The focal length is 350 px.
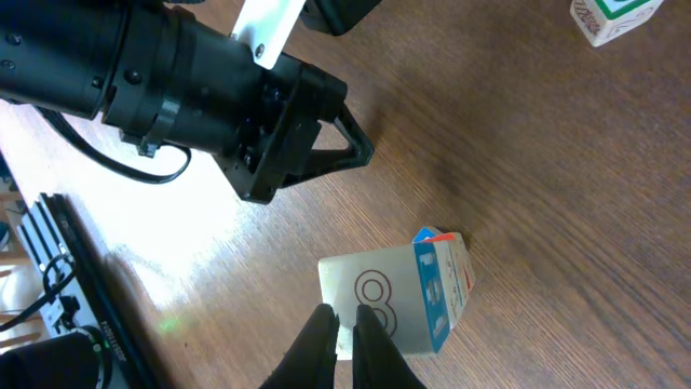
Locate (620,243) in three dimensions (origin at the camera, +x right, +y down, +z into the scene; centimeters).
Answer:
(15.9, 2.9, 19.8)

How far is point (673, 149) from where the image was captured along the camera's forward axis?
19.2cm

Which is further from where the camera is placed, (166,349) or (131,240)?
(131,240)

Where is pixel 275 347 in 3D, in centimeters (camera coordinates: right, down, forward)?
(-5.4, 12.5, 28.2)

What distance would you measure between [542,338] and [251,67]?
0.734ft

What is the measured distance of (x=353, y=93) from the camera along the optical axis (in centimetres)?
27.1

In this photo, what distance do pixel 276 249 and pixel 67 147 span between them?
31.6cm

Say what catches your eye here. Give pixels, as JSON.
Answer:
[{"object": "green-edged block", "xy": [609, 13]}]

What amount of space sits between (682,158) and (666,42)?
66mm

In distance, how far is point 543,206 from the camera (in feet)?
0.70

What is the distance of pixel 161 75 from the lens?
136 mm

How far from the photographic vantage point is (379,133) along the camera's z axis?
260 mm

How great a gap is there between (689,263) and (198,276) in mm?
347

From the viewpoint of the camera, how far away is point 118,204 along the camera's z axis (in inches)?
14.57

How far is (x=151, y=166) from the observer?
0.35 meters

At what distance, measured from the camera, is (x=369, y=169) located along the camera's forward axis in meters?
0.26

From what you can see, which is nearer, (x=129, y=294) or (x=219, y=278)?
(x=219, y=278)

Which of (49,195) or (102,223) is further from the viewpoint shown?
(49,195)
